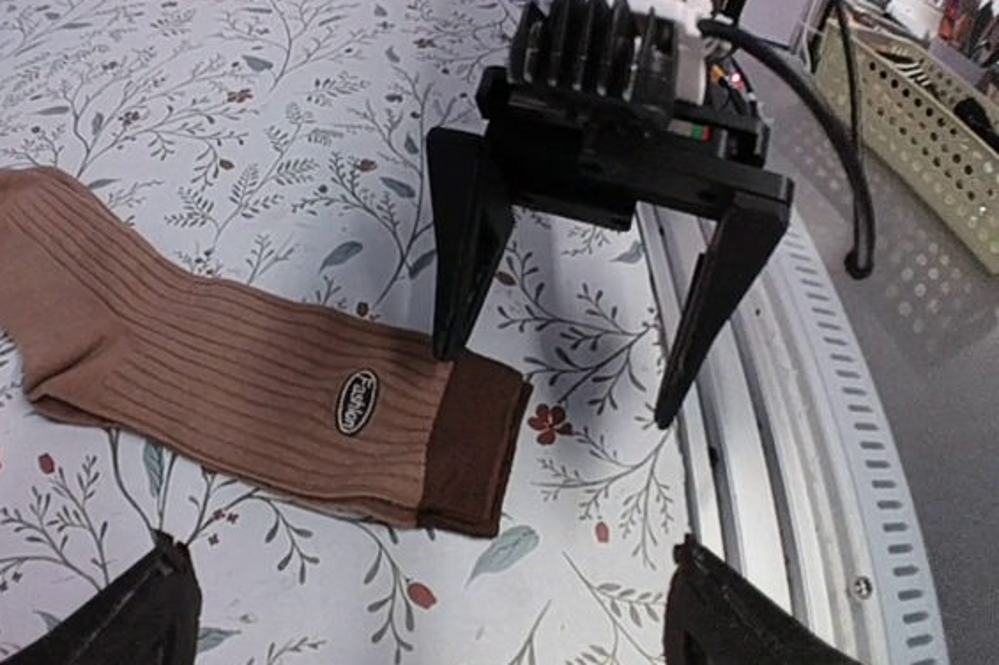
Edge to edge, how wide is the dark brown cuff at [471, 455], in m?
0.031 m

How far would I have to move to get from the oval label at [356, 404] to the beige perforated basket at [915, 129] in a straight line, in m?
0.521 m

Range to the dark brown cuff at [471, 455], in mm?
207 mm

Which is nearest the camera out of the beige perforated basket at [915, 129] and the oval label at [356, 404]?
The oval label

